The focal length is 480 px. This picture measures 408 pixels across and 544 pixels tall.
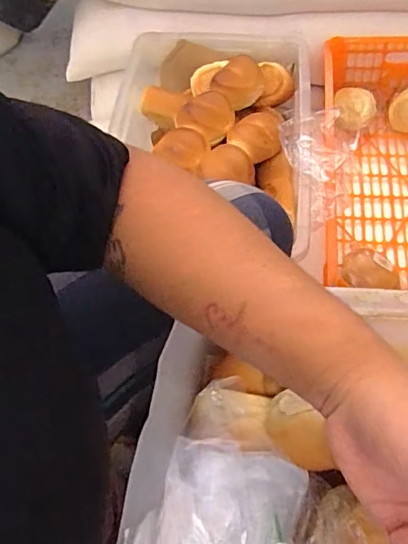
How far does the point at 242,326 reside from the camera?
254 millimetres

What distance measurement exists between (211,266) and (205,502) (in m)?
0.225

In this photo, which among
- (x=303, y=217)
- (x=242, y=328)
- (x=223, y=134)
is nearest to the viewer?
(x=242, y=328)

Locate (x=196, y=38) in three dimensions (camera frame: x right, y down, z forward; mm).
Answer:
(-13, -390, 757)

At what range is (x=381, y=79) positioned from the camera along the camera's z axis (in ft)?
2.514

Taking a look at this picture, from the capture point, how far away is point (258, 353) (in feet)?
0.837

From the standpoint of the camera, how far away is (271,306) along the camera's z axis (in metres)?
0.248

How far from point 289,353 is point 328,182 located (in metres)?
0.400

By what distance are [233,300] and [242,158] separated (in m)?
0.407

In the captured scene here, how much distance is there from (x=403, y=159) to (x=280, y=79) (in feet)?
0.825

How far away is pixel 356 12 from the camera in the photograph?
0.741 meters

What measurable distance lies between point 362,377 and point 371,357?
0.012m

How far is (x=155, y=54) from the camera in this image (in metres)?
0.785

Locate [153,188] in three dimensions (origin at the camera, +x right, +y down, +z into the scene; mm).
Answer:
(-29, -49, 277)

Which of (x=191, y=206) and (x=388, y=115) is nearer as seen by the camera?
(x=191, y=206)

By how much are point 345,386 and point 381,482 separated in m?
0.042

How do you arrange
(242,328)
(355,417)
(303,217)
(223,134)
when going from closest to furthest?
(355,417)
(242,328)
(303,217)
(223,134)

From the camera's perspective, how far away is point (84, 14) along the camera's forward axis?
32.27 inches

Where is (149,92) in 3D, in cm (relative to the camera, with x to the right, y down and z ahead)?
(-8.7, -28.7, 74.4)

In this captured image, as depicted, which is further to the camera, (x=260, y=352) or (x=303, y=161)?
(x=303, y=161)

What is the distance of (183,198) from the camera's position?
27.6cm

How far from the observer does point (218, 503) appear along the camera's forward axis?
1.291ft

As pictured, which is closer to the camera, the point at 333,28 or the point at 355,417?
the point at 355,417
